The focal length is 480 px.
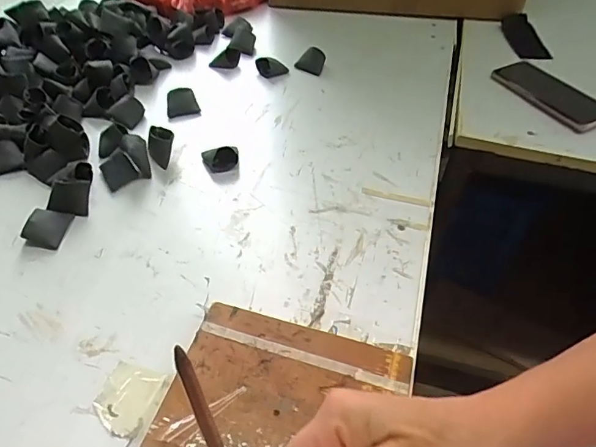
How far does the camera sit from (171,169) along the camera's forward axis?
0.570 m

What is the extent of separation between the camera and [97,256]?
1.562 ft

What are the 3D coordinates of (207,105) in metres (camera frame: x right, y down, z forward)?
(-0.124, -0.160, 0.655)

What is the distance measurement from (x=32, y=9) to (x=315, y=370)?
2.243 feet

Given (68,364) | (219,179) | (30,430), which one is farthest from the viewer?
(219,179)

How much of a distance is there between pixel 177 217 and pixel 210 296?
11.2 cm

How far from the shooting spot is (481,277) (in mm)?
910

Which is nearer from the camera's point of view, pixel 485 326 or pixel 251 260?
pixel 251 260

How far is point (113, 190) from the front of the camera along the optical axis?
1.758 ft

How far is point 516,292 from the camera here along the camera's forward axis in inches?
35.57

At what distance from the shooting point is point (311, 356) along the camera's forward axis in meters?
0.396

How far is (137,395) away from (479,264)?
2.247 feet

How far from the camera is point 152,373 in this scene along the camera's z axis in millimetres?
392

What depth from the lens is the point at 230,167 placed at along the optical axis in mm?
569

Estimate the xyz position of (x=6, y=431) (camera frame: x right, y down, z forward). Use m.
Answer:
(-0.216, 0.154, 0.357)

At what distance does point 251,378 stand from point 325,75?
0.493 metres

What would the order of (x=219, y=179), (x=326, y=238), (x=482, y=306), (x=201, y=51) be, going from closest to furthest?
(x=326, y=238) → (x=219, y=179) → (x=201, y=51) → (x=482, y=306)

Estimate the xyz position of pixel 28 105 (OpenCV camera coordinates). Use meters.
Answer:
(-0.329, -0.144, 0.588)

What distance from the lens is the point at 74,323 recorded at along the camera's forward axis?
0.422 metres

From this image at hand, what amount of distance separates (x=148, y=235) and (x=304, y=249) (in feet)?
0.529

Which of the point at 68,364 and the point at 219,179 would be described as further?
the point at 219,179

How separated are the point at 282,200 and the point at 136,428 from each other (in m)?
0.269
